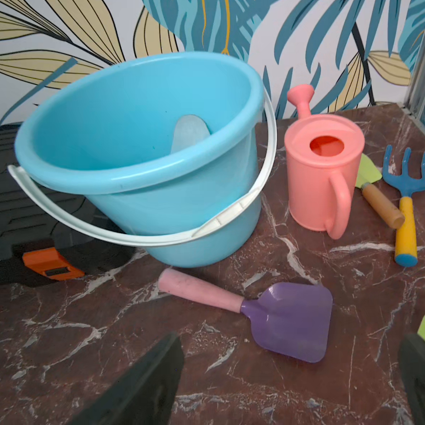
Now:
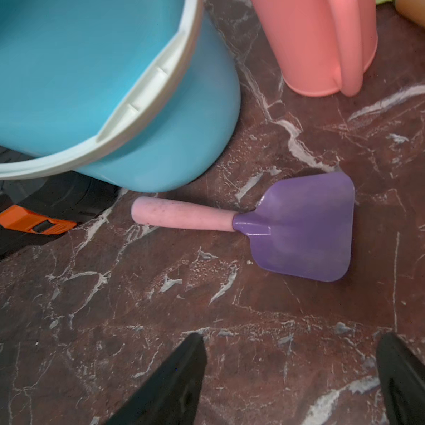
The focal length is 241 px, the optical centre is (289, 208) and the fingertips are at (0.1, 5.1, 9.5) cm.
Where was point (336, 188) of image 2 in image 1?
[320, 297]
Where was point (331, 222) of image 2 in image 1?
[314, 320]
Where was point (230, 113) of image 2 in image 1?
[252, 225]
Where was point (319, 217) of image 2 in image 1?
[307, 315]
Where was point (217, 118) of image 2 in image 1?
[245, 227]
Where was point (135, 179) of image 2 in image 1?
[168, 253]
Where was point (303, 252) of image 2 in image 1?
[292, 338]
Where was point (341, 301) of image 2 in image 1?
[313, 381]
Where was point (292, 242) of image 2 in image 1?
[284, 329]
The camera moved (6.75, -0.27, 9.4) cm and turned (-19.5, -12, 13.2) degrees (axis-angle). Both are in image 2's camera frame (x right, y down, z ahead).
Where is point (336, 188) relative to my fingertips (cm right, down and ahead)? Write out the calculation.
Match in image 1: (320, 297)
Lens distortion: small
Without the rotation = (320, 297) rotated by (19.5, 12, -13.2) degrees = (381, 199)
Parallax in x = 381 - 336 = 45 px
Pixels from centre = 381 - 289 = 92 px
Depth = (focal length * move right - pixels from centre * move ahead) / parallax = (241 * 6.75 - 92 * 9.4) / 45 = (1626.75 - 864.8) / 45 = 761.95 / 45 = 16.9 cm
Right of the camera = (x - centre x) * depth / focal length = (336 - 289) * 16.9 / 241 = 3.3 cm
Down from the camera = (y - centre y) * depth / focal length = (188 - 208) * 16.9 / 241 = -1.4 cm
From the fingertips = (right, down, depth) - fingertips = (3.3, -1.4, 16.9) - (0.1, 5.1, 9.5) = (3.2, -6.5, 7.4) cm
Between the fingers? no
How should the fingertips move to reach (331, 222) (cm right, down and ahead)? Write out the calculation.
Match in image 1: (314, 320)
Lens distortion: small
Without the rotation = (314, 320) rotated by (19.5, 12, -13.2) degrees = (378, 221)
Parallax in x = 378 - 331 = 47 px
Pixels from centre = 378 - 289 = 89 px
Depth = (focal length * move right - pixels from centre * move ahead) / parallax = (241 * 6.75 - 89 * 9.4) / 47 = (1626.75 - 836.6) / 47 = 790.15 / 47 = 16.8 cm
Right of the camera = (x - centre x) * depth / focal length = (331 - 289) * 16.8 / 241 = 2.9 cm
Down from the camera = (y - centre y) * depth / focal length = (222 - 208) * 16.8 / 241 = 1.0 cm
From the fingertips = (right, down, depth) - fingertips = (2.9, 1.0, 16.8) - (0.1, 5.1, 9.5) = (2.8, -4.1, 7.3) cm
Between the fingers? no
